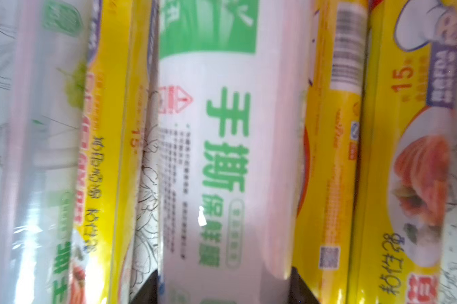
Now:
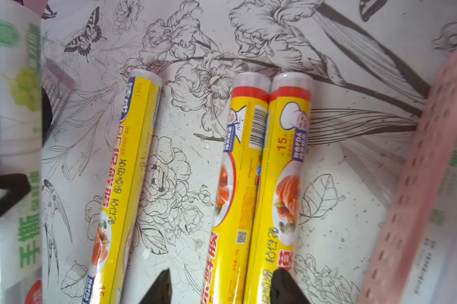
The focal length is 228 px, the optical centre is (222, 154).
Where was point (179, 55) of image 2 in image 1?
out of view
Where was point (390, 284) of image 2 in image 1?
out of view
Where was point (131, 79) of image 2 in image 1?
out of view
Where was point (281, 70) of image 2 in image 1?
out of view
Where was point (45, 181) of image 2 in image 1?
out of view
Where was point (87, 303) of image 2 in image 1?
out of view
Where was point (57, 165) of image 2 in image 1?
out of view
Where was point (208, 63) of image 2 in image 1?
out of view
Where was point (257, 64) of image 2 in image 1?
out of view
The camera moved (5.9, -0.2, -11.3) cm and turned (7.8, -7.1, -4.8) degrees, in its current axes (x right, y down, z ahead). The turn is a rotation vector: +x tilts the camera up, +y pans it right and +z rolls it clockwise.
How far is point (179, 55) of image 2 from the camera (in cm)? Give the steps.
In image 1: out of view, so can't triangulate
Depth ≈ 30.4 cm
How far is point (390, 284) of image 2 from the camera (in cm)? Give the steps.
In image 1: out of view, so can't triangulate
Depth ≈ 15.8 cm
